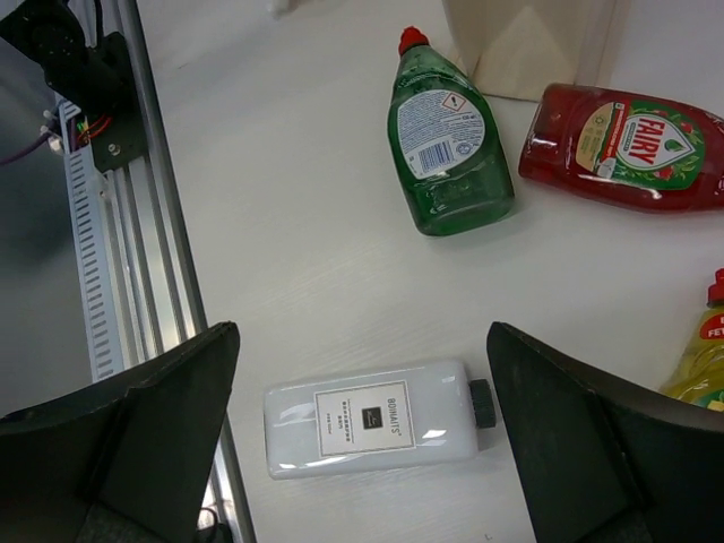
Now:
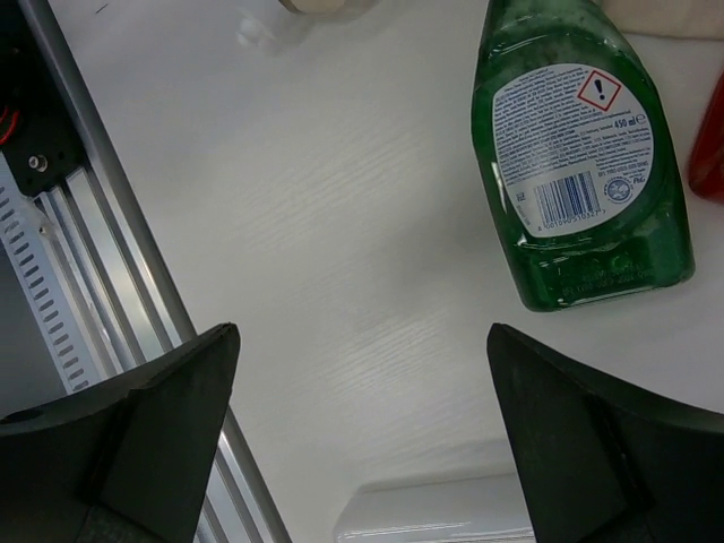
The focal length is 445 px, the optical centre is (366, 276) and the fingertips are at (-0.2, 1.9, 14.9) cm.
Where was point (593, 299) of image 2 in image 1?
[450, 210]
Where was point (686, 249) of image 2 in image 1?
[507, 185]
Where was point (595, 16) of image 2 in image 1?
[451, 68]
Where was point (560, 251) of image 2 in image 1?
[432, 182]
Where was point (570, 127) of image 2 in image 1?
[438, 119]
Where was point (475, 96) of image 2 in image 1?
[390, 109]
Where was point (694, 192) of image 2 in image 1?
[518, 173]
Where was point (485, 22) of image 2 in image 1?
[397, 73]
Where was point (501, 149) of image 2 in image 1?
[402, 135]
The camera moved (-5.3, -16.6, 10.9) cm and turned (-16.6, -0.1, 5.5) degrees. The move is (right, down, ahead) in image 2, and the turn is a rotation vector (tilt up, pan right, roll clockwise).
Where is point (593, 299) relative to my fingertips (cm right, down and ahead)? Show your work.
Match in image 1: (450, 210)
Lens distortion: small
Without the rotation = (450, 210) rotated by (16.6, 0.1, -5.5) degrees = (445, 59)
Parallax in y = 59 - 299 = -240 px
Pixels from centre = 59 - 276 = -217 px
Depth = (focal length * move down - pixels from centre * move ahead) / parallax = (445 * (-16.6) - (-217) * 10.9) / (-240) = (-7387 - (-2365.3)) / (-240) = -5021.7 / (-240) = 20.9 cm
Right of the camera = (x - centre x) * depth / focal length = (593 - 366) * 20.9 / 445 = 10.7 cm
Down from the camera = (y - centre y) * depth / focal length = (299 - 276) * 20.9 / 445 = 1.1 cm
Offset = (right, down, depth) - fingertips = (10.7, 1.1, 20.9) - (-0.2, 1.9, 14.9) = (10.9, -0.8, 6.0) cm
Would closing now pinch that exact spot? no
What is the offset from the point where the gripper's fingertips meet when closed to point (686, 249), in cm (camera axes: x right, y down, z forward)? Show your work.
Match in image 1: (507, 185)
Lens distortion: small
Without the rotation = (507, 185) rotated by (16.6, 0.1, -5.5) degrees = (507, 22)
Parallax in y = 22 - 249 = -227 px
Pixels from centre = 22 - 276 = -254 px
Depth = (focal length * move down - pixels from centre * move ahead) / parallax = (445 * (-16.6) - (-254) * 10.9) / (-227) = (-7387 - (-2768.6)) / (-227) = -4618.4 / (-227) = 20.3 cm
Right of the camera ≈ 14.8 cm
Down from the camera ≈ -1.3 cm
Offset = (right, down, depth) - fingertips = (14.8, -1.3, 20.3) - (-0.2, 1.9, 14.9) = (15.0, -3.2, 5.4) cm
Would closing now pinch that exact spot? no
